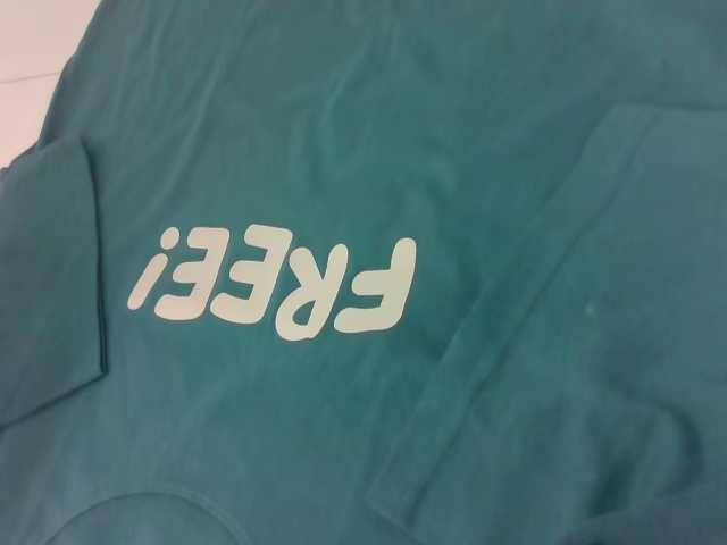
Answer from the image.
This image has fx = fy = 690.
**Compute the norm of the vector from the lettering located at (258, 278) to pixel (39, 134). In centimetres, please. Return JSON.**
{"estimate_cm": 23.7}

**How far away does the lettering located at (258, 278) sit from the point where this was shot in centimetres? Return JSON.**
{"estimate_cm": 32.8}

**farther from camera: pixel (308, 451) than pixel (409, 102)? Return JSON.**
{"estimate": false}

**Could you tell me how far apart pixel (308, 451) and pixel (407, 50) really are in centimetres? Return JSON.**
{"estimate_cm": 19.9}

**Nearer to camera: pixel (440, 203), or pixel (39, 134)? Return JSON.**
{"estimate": "pixel (440, 203)"}

